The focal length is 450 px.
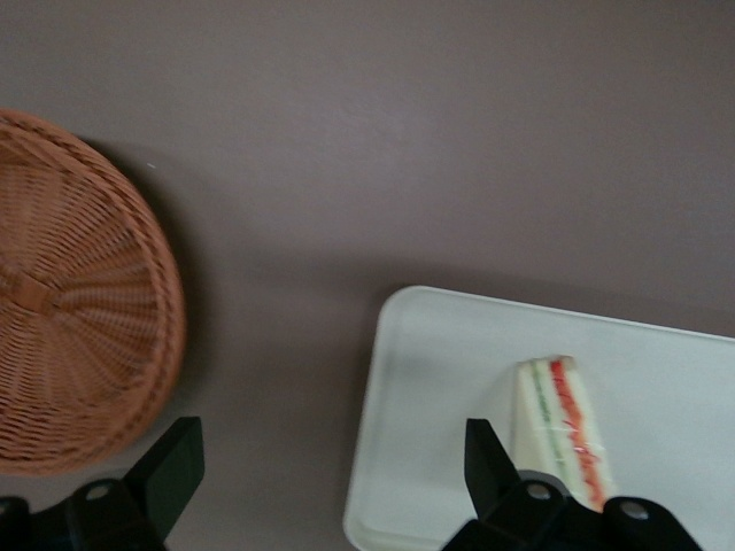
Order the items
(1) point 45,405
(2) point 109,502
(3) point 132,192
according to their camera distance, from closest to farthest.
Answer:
(2) point 109,502
(3) point 132,192
(1) point 45,405

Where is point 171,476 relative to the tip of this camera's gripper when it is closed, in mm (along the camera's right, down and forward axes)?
(-44, 3, -39)

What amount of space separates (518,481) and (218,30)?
382 mm

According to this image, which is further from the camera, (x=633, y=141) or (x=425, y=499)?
(x=425, y=499)

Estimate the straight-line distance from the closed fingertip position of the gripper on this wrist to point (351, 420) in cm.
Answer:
25.3

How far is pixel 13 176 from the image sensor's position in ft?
1.194

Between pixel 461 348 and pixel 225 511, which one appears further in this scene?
pixel 225 511

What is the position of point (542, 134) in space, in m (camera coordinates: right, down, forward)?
(0.138, -0.118, 0.357)

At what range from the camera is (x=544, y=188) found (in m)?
0.364

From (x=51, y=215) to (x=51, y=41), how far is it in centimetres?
13.8

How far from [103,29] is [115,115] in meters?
0.066

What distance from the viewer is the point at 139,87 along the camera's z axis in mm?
361

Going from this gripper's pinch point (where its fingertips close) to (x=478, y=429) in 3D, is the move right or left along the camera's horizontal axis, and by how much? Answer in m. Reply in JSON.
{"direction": "right", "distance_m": 0.045}

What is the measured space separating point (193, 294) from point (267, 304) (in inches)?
2.56

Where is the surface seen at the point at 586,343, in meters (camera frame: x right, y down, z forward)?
(0.187, 0.054, 0.384)

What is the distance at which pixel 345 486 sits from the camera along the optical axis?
417 mm

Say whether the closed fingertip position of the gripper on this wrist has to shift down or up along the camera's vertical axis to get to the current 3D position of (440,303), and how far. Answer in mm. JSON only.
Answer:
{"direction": "up", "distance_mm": 34}

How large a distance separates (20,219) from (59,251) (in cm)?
4.0

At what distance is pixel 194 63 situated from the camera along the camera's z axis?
0.357 metres

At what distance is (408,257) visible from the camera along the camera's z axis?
0.378 metres

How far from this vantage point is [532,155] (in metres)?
0.360

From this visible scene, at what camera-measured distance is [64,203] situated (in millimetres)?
365

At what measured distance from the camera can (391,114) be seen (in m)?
0.358

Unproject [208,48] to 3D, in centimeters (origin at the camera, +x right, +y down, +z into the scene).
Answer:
(-13.0, -18.7, 35.4)

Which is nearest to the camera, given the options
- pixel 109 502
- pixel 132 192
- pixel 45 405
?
pixel 109 502

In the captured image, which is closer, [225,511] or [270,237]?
[270,237]

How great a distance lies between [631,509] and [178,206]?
37.3cm
